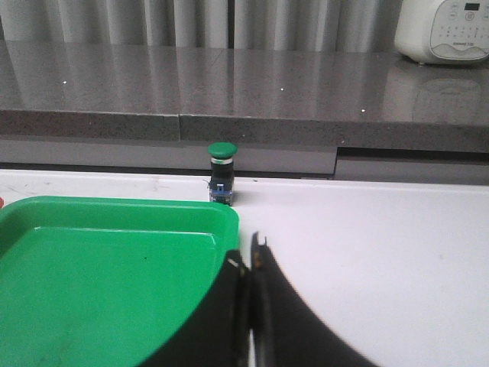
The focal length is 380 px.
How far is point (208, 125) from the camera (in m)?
0.52
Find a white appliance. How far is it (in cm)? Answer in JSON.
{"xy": [447, 30], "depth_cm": 81.9}
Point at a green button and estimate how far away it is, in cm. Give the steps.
Position in the image: (221, 173)
Edges: (211, 173), (234, 173)
Span in the image = 234 − 211 = 23 px
True span ≈ 2.9 cm
Distance = focal length × true span ÷ span in the image = 380 × 2.9 ÷ 23 = 47.9 cm
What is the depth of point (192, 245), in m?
0.41
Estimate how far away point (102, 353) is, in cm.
29.0
